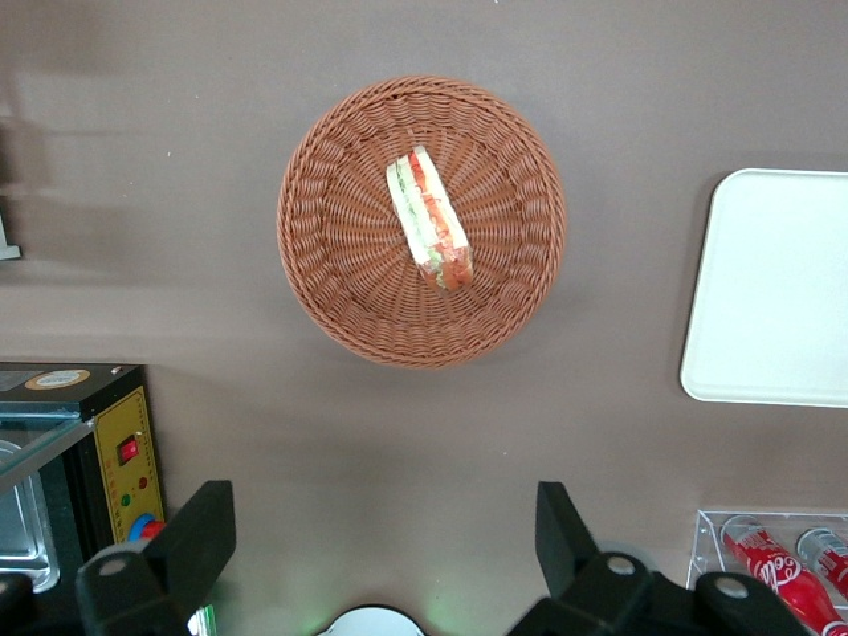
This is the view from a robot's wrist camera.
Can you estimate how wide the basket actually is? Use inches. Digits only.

11.5

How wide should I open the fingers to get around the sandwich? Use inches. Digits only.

2.0

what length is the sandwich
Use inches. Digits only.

5.8

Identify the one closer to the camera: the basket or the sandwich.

sandwich

